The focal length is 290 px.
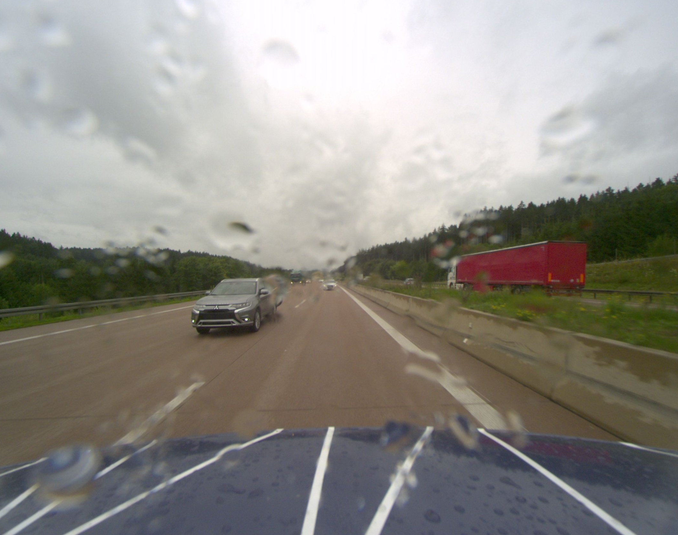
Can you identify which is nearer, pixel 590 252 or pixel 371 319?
pixel 371 319

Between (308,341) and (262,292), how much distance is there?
2.82 metres

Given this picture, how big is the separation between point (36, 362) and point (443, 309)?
979 cm

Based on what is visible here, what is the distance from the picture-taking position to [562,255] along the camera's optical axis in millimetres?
18297

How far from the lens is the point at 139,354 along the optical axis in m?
6.80

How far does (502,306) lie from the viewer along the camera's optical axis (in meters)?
7.53

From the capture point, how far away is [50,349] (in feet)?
24.9

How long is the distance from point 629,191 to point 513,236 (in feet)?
109

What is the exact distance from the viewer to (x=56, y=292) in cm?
6491

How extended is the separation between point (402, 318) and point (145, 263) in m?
82.2

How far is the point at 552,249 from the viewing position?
62.8 ft

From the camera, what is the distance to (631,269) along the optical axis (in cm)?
2828

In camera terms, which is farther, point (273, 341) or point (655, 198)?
point (655, 198)

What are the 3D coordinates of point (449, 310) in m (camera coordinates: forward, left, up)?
(7.46, -2.79, -1.12)

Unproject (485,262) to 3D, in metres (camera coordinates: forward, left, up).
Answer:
(27.16, -13.35, 0.35)

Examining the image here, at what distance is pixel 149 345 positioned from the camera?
7.76 meters

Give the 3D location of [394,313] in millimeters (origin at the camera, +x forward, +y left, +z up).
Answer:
(12083, -2253, -1924)

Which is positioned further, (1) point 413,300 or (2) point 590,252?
(2) point 590,252

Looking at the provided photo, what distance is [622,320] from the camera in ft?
13.9

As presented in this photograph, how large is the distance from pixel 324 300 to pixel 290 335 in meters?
13.3

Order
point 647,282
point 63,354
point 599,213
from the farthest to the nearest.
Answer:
point 599,213, point 647,282, point 63,354

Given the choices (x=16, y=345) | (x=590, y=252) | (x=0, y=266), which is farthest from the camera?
(x=0, y=266)

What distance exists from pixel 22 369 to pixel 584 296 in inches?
947
